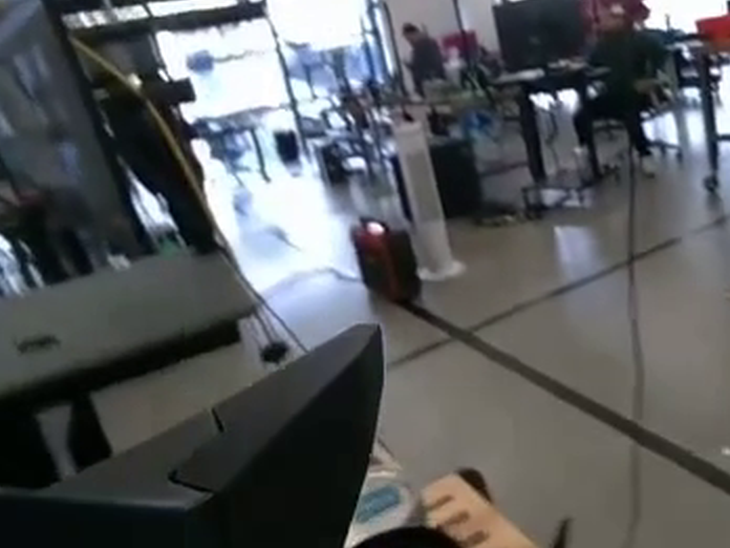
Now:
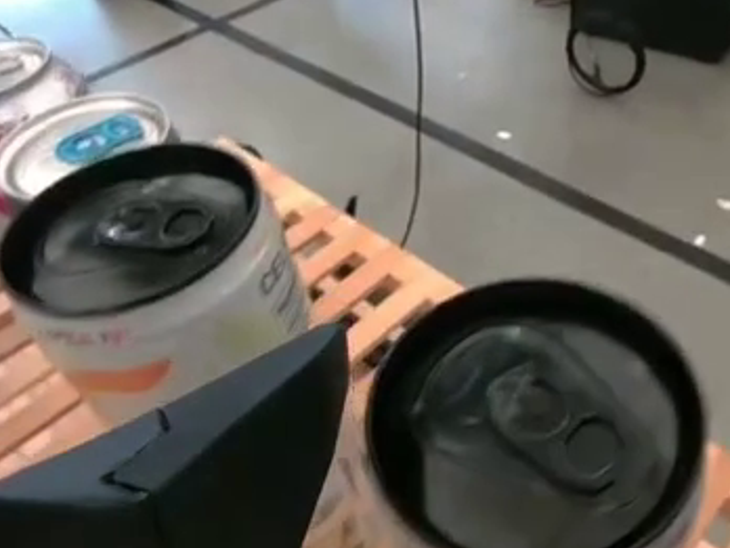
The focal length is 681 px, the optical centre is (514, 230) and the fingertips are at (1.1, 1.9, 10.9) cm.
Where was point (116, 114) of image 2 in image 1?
[387, 478]
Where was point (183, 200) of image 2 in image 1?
out of view
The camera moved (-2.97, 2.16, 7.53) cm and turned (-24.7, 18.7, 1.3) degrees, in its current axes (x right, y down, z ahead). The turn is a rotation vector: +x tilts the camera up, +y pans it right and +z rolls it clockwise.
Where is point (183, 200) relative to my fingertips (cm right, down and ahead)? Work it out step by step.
Same point in image 1: out of view, so can't triangulate
Depth ≈ 15.2 cm
Right of the camera = (x - centre x) × depth / focal length = (183 - 514) × 15.2 / 681 = -7.4 cm
Down from the camera = (y - centre y) × depth / focal length = (200 - 230) × 15.2 / 681 = -0.7 cm
From the fingertips = (right, down, depth) - fingertips = (-7.4, -0.7, 15.2) - (1.1, 1.9, 10.9) = (-8.5, -2.6, 4.3) cm
If I closed now, would that point be between the fingertips? no
